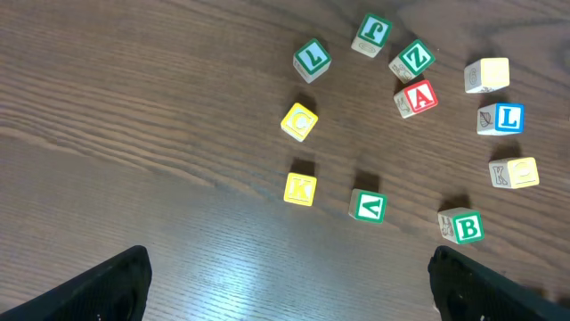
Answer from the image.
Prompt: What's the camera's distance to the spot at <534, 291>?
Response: Roughly 330 mm from the viewpoint.

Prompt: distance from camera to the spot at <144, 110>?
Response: Around 334 mm.

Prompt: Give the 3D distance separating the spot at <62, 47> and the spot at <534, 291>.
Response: Just about 618 mm.

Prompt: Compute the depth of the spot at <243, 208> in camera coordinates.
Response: The depth is 332 mm.

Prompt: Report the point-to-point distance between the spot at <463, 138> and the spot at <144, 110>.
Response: Around 372 mm.

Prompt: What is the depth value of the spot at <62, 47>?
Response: 336 mm or so.

